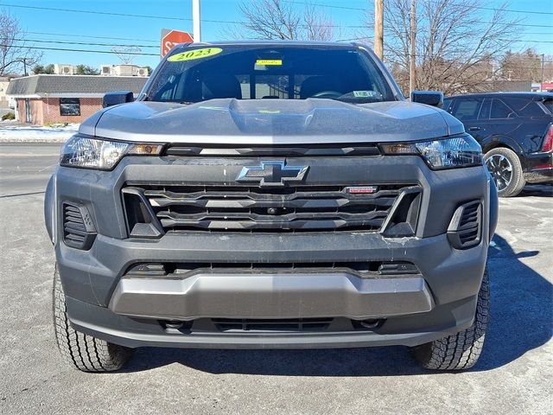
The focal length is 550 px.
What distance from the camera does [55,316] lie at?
2844mm

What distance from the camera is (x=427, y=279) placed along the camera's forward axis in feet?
7.82

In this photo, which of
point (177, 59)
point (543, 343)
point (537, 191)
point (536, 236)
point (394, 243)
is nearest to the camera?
point (394, 243)

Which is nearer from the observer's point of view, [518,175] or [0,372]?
[0,372]

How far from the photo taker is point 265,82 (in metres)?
3.95

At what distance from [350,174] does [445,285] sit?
25.6 inches

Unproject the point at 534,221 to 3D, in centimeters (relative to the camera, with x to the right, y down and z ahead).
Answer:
(340, 19, 721)

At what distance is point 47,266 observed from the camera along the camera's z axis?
5.12 meters

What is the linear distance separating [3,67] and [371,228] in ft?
212

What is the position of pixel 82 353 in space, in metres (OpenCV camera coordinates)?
(-1.03, 0.77, 2.89)

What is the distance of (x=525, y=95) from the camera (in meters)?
9.03

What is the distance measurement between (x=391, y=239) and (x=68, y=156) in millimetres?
1540

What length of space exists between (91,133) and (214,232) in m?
0.78

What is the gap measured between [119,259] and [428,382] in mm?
1792

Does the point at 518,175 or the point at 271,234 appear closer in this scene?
the point at 271,234

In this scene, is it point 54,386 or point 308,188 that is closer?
point 308,188

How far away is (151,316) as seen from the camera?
93.9 inches

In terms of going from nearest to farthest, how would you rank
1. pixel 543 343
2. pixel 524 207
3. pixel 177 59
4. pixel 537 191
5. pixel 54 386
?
1. pixel 54 386
2. pixel 543 343
3. pixel 177 59
4. pixel 524 207
5. pixel 537 191

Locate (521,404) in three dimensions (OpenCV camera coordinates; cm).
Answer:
(124, 99, 276)

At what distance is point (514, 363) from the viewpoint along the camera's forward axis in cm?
320

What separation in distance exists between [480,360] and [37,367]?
257 cm

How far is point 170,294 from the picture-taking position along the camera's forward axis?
2316 millimetres

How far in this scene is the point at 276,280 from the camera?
2311 millimetres
